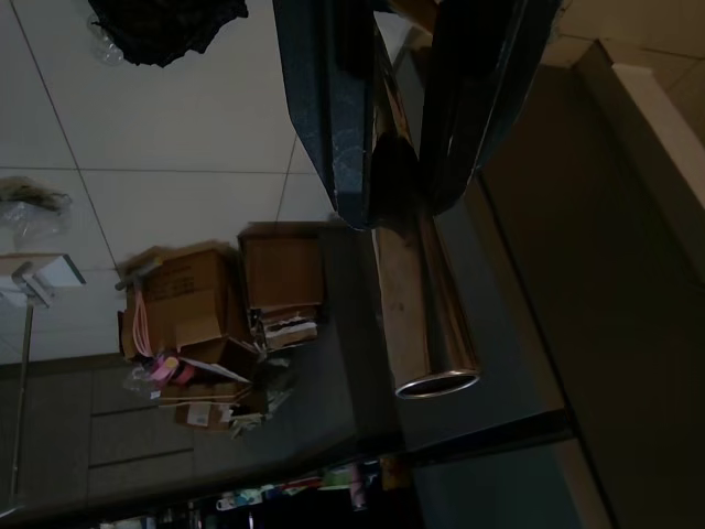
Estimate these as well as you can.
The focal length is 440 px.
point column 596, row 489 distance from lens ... 55.2 cm.
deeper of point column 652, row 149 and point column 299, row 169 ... Point column 299, row 169.
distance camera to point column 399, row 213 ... 8.7 cm.
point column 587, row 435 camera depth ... 58.0 cm.
